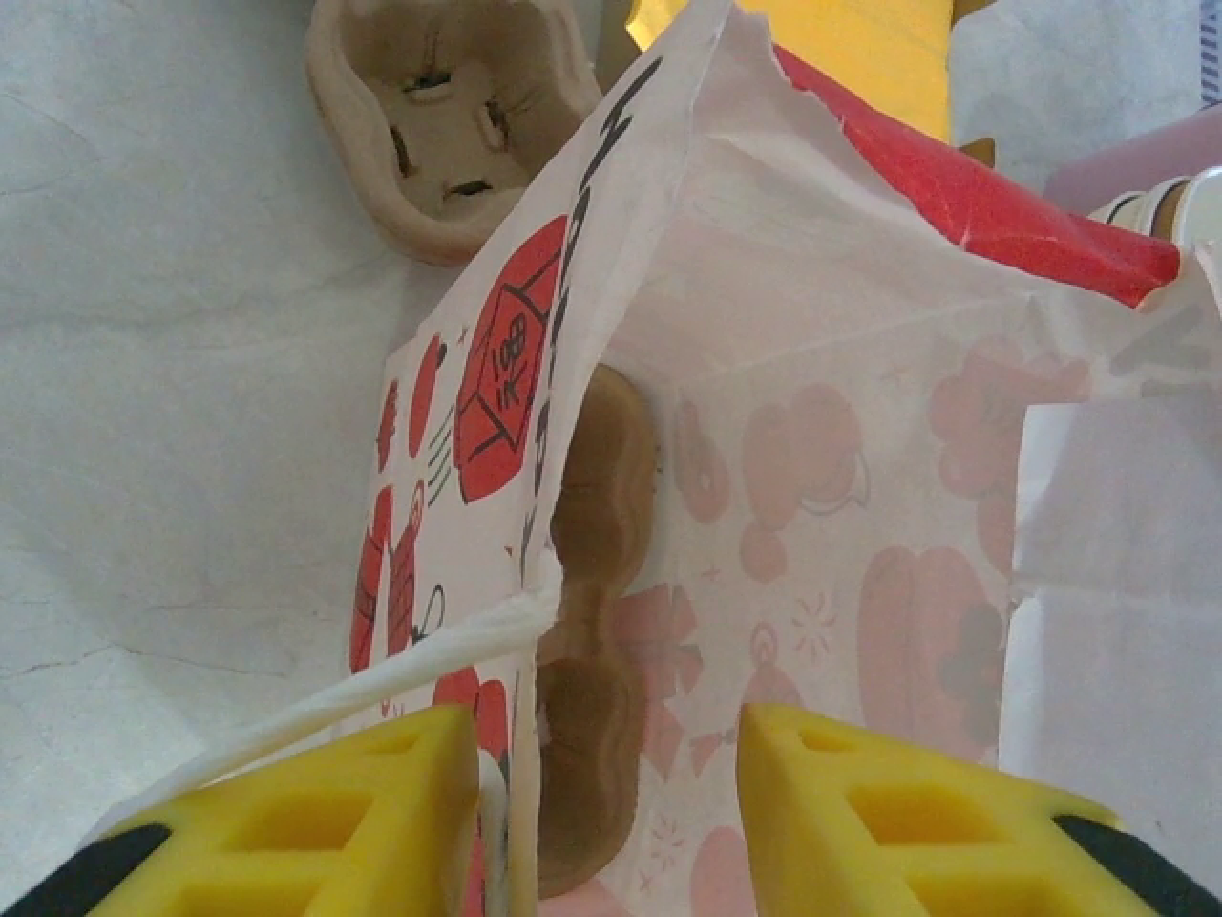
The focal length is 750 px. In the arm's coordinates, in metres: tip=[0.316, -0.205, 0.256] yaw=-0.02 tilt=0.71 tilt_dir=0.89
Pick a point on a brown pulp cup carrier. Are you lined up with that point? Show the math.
Brown pulp cup carrier: pixel (592, 692)
Where the gripper would land, going straight down: (329, 592)
Gap right in the image: about 0.090 m
Gap up in the image: about -0.038 m
Image right, in the arm's axes = (cos(yaw), sin(yaw)) = (cos(-0.02), sin(-0.02)) = (1.000, -0.020)
Image up, in the arm's axes = (-sin(yaw), cos(yaw)) = (0.020, 1.000)
Move = gap right * image right + gap up * image up = 0.090 * (1.000, -0.020) + (-0.038) * (0.020, 1.000) = (0.089, -0.040) m
Target = tip + move = (0.316, -0.205) + (0.089, -0.040) = (0.405, -0.245) m
Length of the move = sqrt(0.089^2 + (-0.040)^2) = 0.098 m
Lined up (within 0.02 m)? 0.098 >= 0.02, so no
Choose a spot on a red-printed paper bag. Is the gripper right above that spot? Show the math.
Red-printed paper bag: pixel (837, 306)
Where the gripper would land, going straight down: (329, 592)
Gap right in the image: about 0.089 m
Gap up in the image: about 0.079 m
Image right, in the arm's axes = (cos(yaw), sin(yaw)) = (cos(-0.02), sin(-0.02)) = (1.000, -0.020)
Image up, in the arm's axes = (-sin(yaw), cos(yaw)) = (0.020, 1.000)
Move = gap right * image right + gap up * image up = 0.089 * (1.000, -0.020) + 0.079 * (0.020, 1.000) = (0.091, 0.077) m
Target = tip + move = (0.316, -0.205) + (0.091, 0.077) = (0.407, -0.128) m
Length of the move = sqrt(0.091^2 + 0.077^2) = 0.119 m
Lined up (within 0.02 m)? 0.119 >= 0.02, so no
